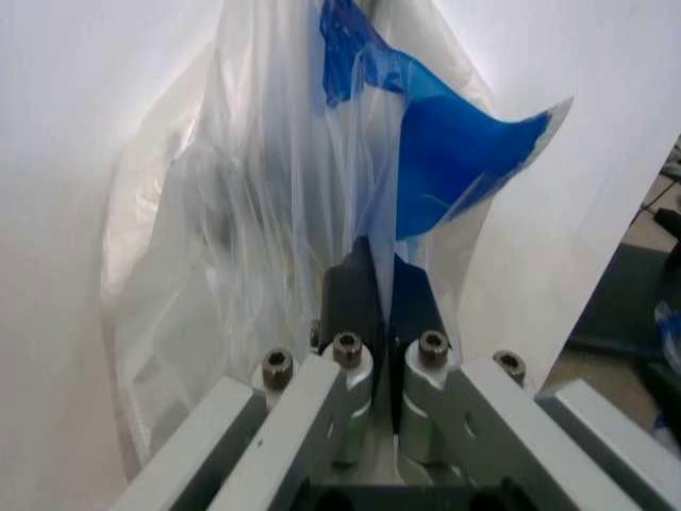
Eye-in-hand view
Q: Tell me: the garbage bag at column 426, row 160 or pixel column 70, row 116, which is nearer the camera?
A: That's the garbage bag at column 426, row 160.
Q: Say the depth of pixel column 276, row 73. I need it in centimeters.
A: Roughly 20.6 cm from the viewpoint.
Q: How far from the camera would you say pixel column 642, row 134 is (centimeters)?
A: About 42.8 cm.
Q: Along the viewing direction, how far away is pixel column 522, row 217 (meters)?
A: Somewhere near 0.415 m.
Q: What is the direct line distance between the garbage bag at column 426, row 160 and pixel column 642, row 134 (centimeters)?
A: Roughly 46.3 cm.
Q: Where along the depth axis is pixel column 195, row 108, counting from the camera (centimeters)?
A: 21.3 cm or so.
